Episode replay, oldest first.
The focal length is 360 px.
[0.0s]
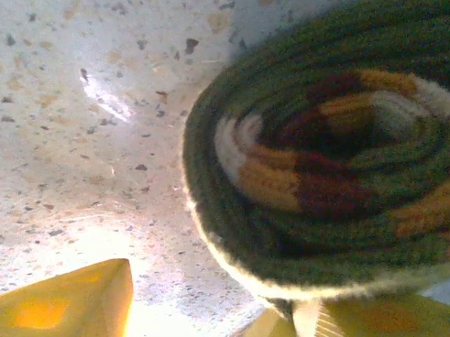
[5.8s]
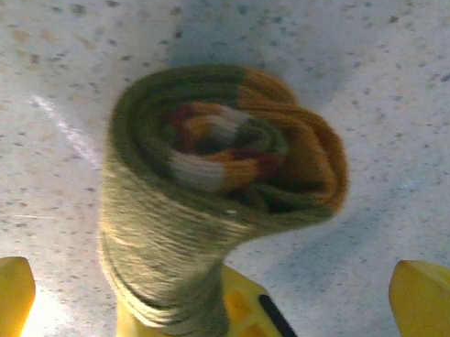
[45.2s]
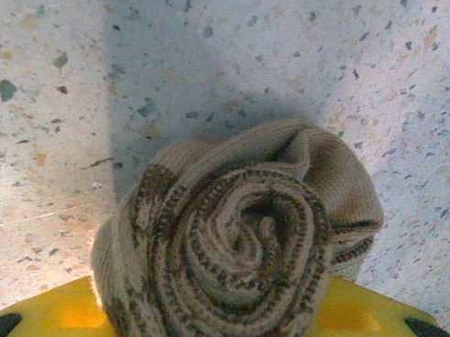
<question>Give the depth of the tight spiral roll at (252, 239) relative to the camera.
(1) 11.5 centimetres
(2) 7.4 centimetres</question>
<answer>2</answer>
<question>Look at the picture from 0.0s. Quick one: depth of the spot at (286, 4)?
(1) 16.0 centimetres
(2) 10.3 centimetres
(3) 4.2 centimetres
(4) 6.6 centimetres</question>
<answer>4</answer>
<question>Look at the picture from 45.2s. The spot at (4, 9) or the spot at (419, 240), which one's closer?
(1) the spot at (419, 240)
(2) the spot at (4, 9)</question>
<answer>2</answer>
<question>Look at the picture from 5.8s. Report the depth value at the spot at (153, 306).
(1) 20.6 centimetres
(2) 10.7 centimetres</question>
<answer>2</answer>
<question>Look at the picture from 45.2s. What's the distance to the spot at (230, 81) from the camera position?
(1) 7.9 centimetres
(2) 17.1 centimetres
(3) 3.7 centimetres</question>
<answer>1</answer>
